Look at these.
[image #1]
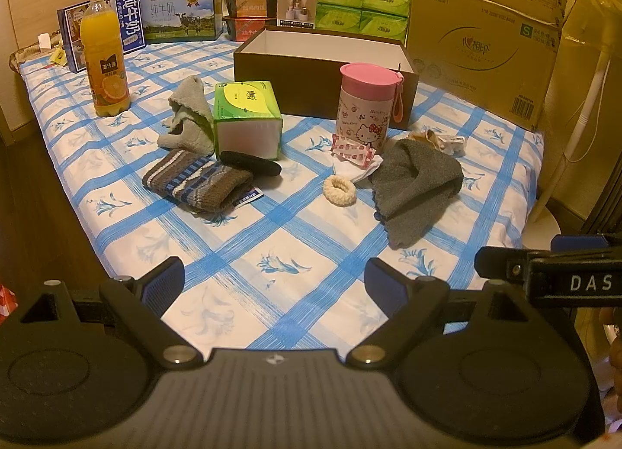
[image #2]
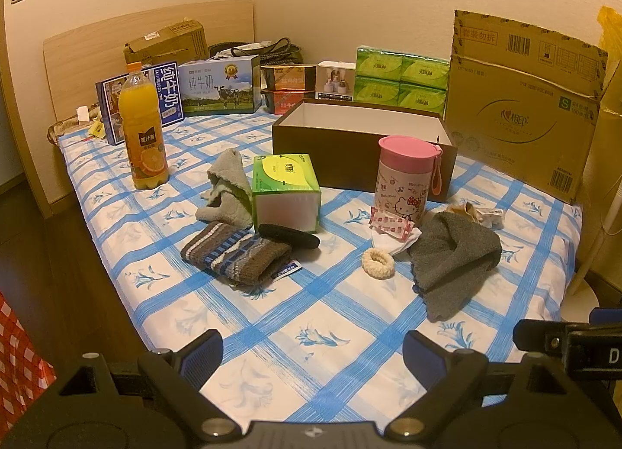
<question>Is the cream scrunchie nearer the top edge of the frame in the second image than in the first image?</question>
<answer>No.</answer>
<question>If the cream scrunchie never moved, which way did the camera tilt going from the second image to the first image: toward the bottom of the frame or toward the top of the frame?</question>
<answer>Toward the bottom of the frame.</answer>
